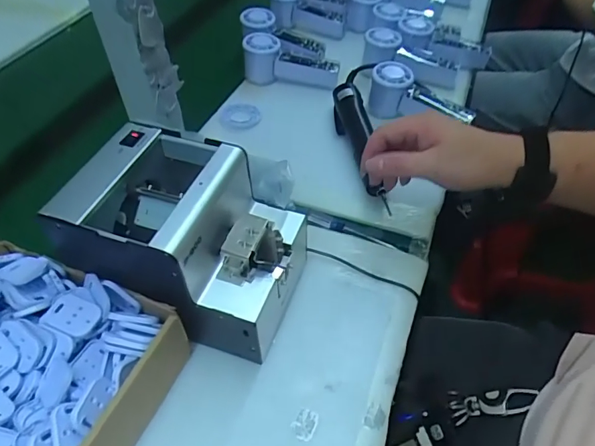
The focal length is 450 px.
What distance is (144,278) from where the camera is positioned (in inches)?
14.01

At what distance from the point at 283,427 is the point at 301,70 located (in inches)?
21.11

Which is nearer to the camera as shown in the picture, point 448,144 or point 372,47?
point 448,144

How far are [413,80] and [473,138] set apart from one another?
9.70 inches

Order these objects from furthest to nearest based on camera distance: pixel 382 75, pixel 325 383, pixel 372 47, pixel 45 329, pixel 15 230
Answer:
pixel 15 230, pixel 372 47, pixel 382 75, pixel 325 383, pixel 45 329

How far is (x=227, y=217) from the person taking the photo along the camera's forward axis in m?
0.42

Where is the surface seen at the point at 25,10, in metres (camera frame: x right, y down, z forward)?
(-0.464, -0.362, 0.768)

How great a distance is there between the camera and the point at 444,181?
0.43 meters

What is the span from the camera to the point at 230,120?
0.65 metres

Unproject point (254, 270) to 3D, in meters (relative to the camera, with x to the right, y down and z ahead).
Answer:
(-0.036, 0.040, 0.385)

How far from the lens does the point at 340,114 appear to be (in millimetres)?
642

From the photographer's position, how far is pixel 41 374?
35.0 cm

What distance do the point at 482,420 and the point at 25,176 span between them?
89.8 cm

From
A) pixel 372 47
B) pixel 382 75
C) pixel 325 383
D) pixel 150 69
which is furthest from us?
pixel 372 47

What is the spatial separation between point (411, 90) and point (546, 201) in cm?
26.8

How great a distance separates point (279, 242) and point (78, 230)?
0.529 ft

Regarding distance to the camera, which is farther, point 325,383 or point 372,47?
point 372,47

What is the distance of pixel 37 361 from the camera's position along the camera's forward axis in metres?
0.35

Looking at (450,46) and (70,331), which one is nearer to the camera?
(70,331)

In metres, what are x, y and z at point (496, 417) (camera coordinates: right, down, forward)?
(0.188, 0.184, 0.426)

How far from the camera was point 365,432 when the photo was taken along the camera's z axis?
0.37 m

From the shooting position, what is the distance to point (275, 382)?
398mm

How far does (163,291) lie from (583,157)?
380mm
